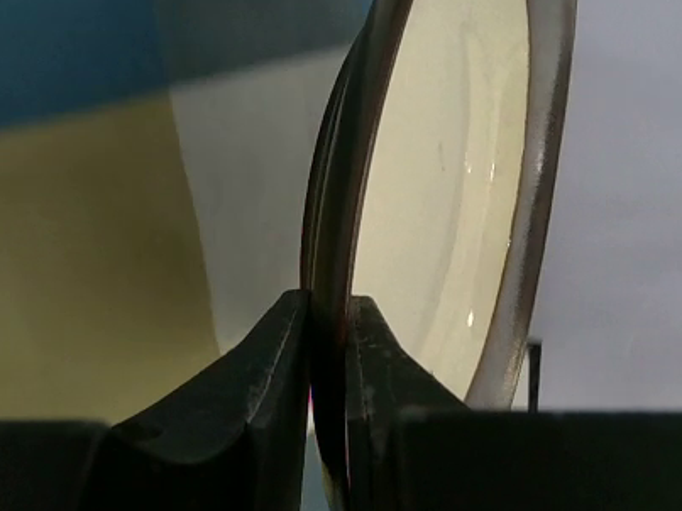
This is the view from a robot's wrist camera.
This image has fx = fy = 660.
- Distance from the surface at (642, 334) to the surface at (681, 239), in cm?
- 11.1 centimeters.
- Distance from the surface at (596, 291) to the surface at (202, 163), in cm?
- 53.5 centimeters.
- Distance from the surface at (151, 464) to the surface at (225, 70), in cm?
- 24.3 centimeters.
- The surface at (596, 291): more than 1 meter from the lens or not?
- No.
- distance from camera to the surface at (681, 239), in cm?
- 62.1 centimeters.
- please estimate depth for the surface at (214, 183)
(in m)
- 0.271 meters.
